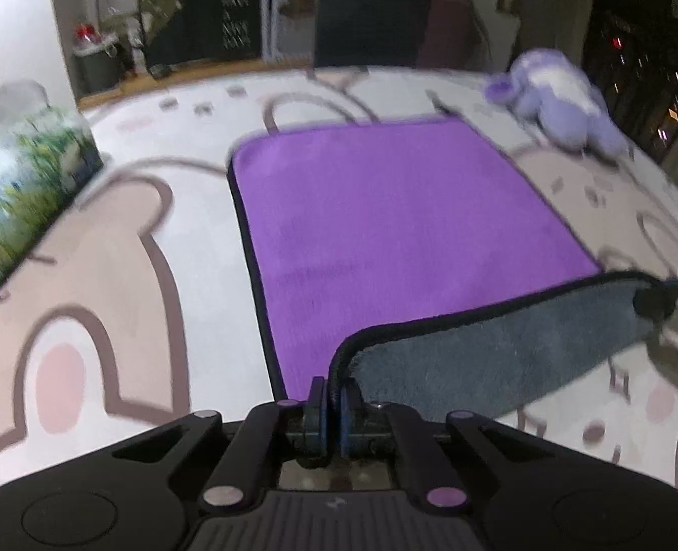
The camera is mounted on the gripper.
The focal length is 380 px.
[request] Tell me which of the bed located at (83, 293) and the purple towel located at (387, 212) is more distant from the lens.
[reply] purple towel
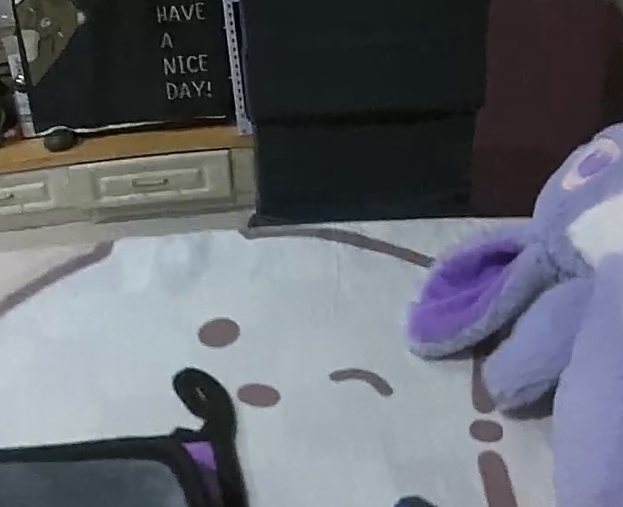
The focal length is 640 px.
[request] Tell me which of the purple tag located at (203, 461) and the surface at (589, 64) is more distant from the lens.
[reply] surface at (589, 64)
